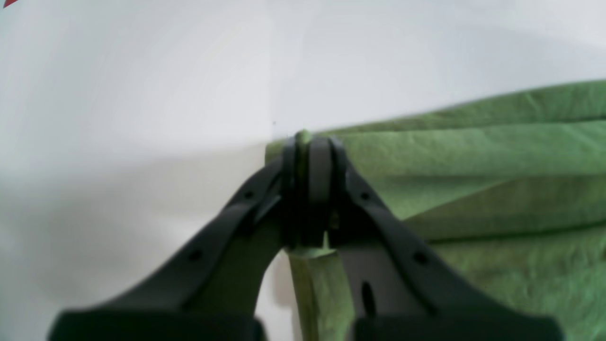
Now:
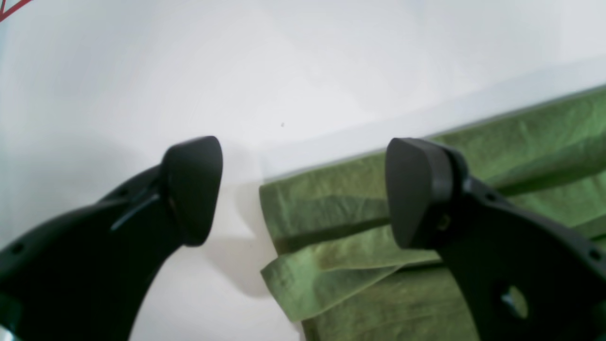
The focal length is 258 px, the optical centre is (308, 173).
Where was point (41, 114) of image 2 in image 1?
[22, 95]
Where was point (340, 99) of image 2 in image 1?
[331, 102]
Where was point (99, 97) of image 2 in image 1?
[87, 83]
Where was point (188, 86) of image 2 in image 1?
[182, 80]
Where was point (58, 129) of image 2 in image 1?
[36, 111]
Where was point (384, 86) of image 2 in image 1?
[374, 94]
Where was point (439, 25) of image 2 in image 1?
[427, 44]
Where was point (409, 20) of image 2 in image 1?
[400, 37]
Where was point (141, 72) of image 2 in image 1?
[136, 63]
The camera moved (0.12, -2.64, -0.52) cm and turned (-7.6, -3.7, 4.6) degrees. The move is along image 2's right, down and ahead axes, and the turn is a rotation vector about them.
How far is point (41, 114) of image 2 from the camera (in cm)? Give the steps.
In image 1: (22, 95)
Lens distortion: too large to triangulate
Depth ~ 24.9 cm
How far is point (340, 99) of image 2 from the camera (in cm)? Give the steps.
In image 1: (331, 102)
Lens distortion: small
Corrected for the turn = (331, 102) rotated by (7.6, 3.7, -4.6) degrees = (342, 60)
Parallax in y = 60 - 99 = -39 px
Pixels from centre = 60 - 173 = -113 px
Depth = (focal length * move down - pixels from centre * move ahead) / parallax = (258 * (-2.64) - (-113) * (-0.52)) / (-39) = (-681.12 - 58.76) / (-39) = -739.88 / (-39) = 19.0 cm
